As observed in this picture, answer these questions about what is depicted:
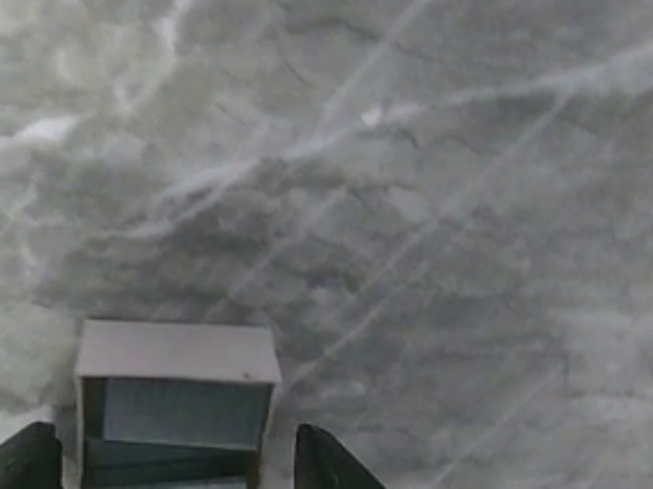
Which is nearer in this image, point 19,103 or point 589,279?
point 19,103

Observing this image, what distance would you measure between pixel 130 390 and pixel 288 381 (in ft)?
0.10

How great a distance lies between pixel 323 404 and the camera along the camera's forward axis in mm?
153

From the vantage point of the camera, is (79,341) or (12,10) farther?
(79,341)

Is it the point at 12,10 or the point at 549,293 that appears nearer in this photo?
the point at 12,10

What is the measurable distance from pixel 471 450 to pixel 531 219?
0.04 metres

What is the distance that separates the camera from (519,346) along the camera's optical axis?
15.4 centimetres

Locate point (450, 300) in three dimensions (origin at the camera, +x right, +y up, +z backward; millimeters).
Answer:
(19, -9, -148)

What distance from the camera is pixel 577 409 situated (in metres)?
0.16

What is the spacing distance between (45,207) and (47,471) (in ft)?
0.13

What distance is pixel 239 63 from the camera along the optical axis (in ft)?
0.41

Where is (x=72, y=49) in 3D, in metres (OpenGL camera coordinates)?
(-0.034, 0.026, -0.122)

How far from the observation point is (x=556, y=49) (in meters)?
0.13

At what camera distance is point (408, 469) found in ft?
0.53

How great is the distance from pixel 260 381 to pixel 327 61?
0.05 meters

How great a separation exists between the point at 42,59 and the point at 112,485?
0.07m

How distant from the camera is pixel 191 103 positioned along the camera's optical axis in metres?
0.13

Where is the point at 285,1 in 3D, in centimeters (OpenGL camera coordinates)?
(-0.6, 3.2, -12.4)

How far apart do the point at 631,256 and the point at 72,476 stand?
98mm

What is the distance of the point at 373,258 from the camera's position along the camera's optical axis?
0.468 feet

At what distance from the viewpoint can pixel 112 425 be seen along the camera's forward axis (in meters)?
0.14
